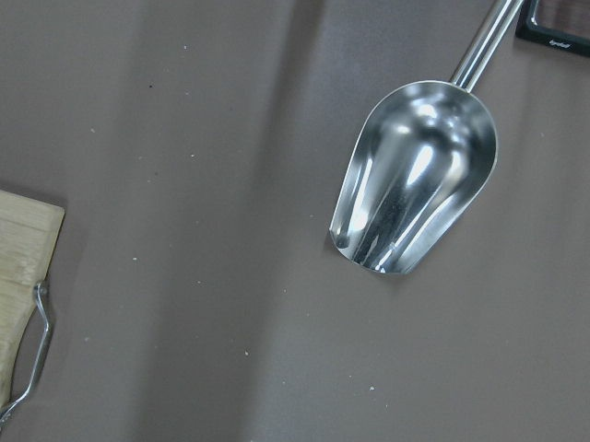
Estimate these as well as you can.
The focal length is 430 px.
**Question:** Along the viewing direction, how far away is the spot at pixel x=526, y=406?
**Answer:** About 33.2 cm

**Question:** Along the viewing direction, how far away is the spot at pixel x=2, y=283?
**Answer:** About 32.9 cm

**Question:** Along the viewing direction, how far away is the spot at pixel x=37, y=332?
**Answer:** About 34.1 cm

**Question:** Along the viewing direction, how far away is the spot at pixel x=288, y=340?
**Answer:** About 33.9 cm

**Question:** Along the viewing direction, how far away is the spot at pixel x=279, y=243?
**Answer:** About 34.3 cm

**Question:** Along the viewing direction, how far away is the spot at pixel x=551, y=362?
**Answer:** About 33.3 cm

